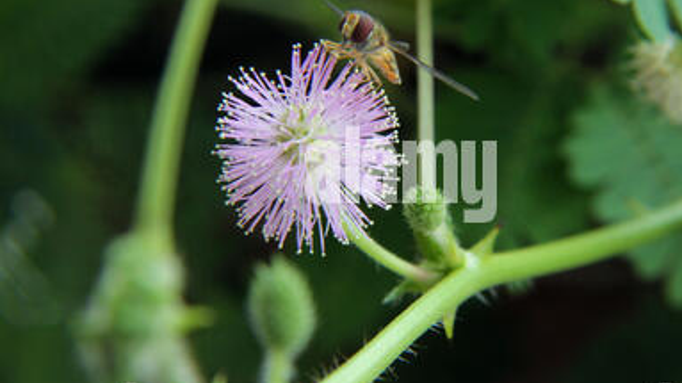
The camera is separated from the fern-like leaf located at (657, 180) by 14.7 centimetres.
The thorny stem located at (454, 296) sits 10.7 centimetres from the camera.
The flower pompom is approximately 1.7 centimetres in width.
